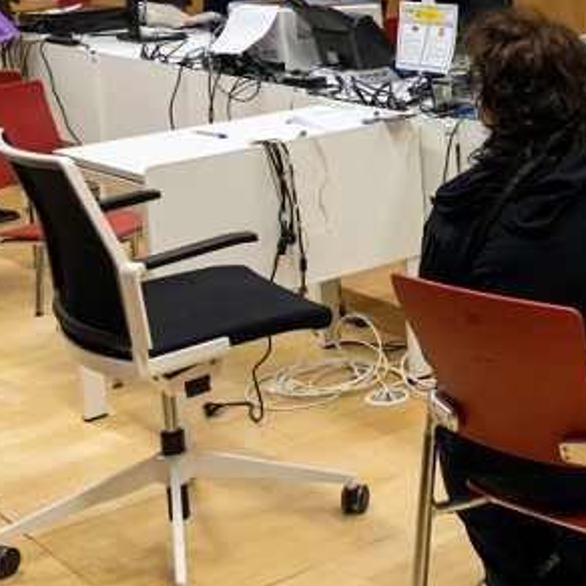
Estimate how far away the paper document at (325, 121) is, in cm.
410.5
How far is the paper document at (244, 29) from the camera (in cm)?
488.3
